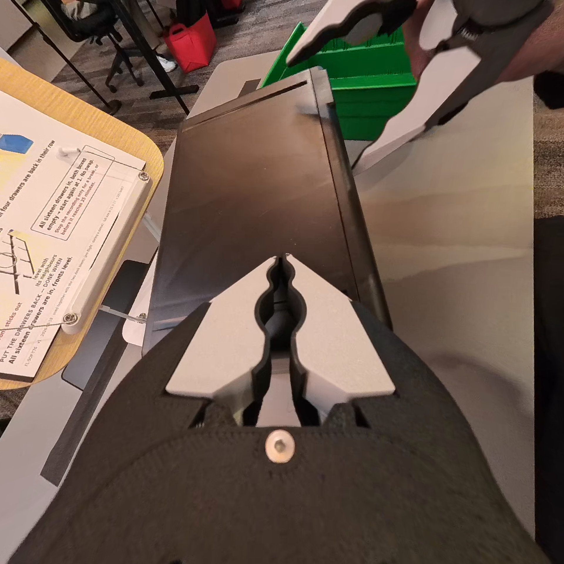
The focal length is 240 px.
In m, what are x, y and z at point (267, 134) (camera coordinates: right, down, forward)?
(-0.013, -0.129, 0.206)

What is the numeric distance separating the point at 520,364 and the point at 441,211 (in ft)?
0.728

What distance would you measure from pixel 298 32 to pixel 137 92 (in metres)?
2.869

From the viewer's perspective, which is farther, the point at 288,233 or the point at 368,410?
the point at 288,233

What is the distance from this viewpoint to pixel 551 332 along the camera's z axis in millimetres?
275

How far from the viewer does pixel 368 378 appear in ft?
0.219

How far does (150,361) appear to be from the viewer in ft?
0.235

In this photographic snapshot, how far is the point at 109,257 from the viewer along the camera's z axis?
0.271 metres

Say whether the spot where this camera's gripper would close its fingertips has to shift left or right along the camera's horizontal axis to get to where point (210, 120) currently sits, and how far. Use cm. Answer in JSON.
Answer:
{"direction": "left", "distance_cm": 7.3}

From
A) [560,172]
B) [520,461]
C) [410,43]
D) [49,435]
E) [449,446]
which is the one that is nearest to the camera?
[449,446]

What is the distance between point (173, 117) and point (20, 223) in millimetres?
2342

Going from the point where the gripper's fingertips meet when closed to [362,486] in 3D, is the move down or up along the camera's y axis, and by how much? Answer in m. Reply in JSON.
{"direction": "down", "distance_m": 0.053}

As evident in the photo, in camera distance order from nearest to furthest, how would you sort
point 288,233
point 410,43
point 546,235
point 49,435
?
point 288,233 → point 410,43 → point 546,235 → point 49,435

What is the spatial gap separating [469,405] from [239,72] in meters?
0.917

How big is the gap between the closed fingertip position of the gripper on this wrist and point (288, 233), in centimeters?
2.0

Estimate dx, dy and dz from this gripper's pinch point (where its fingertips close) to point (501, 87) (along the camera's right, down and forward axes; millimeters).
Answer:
(381, -323, 259)

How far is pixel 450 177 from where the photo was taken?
37.7 centimetres

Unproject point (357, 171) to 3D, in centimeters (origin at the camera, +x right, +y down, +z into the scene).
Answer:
(6.4, -9.5, 20.3)

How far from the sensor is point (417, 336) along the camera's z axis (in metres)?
0.307

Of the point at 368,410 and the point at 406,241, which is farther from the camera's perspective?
the point at 406,241

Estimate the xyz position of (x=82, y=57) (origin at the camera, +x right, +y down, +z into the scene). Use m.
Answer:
(-2.855, -3.212, 3.385)

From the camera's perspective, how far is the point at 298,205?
168mm

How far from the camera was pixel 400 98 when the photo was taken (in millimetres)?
358

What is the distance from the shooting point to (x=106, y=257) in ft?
0.882

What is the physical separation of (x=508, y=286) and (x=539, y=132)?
135.0 cm

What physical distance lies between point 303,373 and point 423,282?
323mm

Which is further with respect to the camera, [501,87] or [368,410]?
[501,87]
